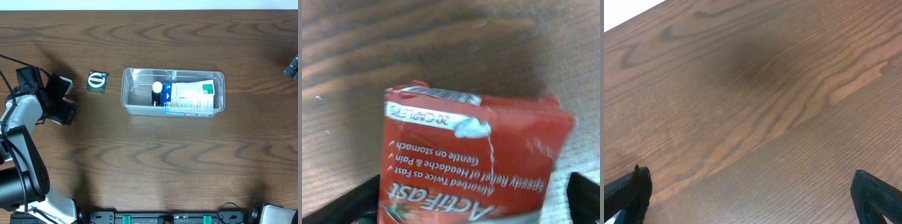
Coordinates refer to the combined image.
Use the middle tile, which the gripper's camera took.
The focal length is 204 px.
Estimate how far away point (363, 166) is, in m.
0.118
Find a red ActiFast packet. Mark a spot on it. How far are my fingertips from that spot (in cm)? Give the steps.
Where the fingertips would meet: at (471, 183), depth ≈ 9.5 cm
Red ActiFast packet: at (472, 155), depth ≈ 6.9 cm
Ahead = object depth − fingertip depth = 6.9 − 9.5 = -2.6 cm
Right of the fingertips ≈ 0.0 cm
Down from the fingertips ≈ -1.9 cm
Total distance = √(ahead² + right² + down²) = √((-2.6)² + 0.0² + (-1.9)²) = 3.2 cm
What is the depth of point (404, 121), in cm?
6.9
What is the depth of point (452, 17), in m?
0.102
